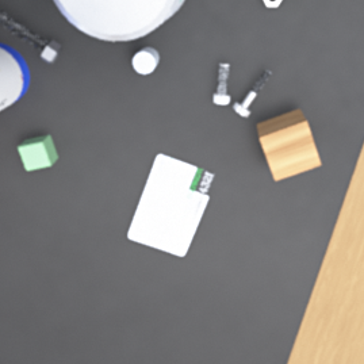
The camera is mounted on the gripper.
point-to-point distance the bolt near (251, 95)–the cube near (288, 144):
5.1 cm
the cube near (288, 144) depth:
38.6 cm
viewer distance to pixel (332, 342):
149.1 cm
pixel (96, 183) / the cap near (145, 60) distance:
12.4 cm
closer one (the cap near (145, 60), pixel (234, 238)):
the cap near (145, 60)
